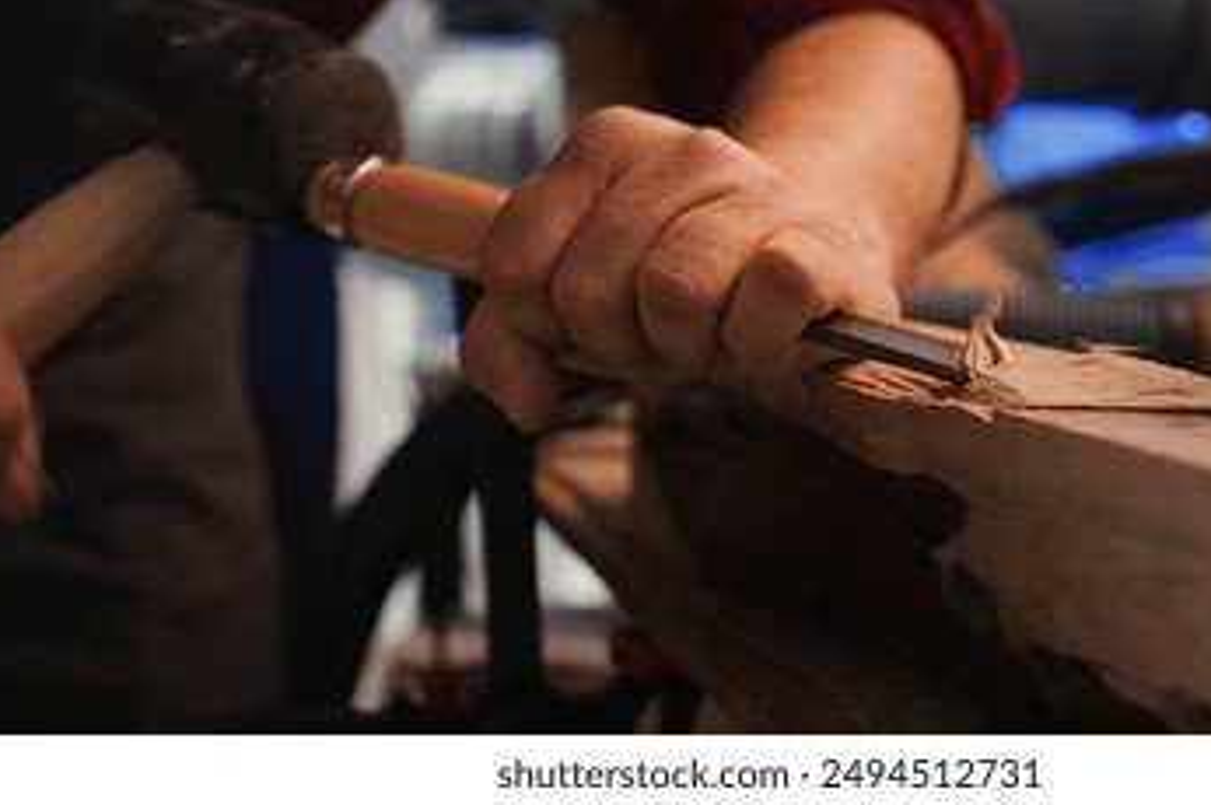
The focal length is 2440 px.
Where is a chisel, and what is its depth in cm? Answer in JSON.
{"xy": [460, 243], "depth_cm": 91.1}
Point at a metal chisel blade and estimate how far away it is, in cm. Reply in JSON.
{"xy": [890, 344], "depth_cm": 80.8}
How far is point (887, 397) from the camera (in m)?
0.813
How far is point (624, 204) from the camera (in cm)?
85.3
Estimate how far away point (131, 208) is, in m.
0.977
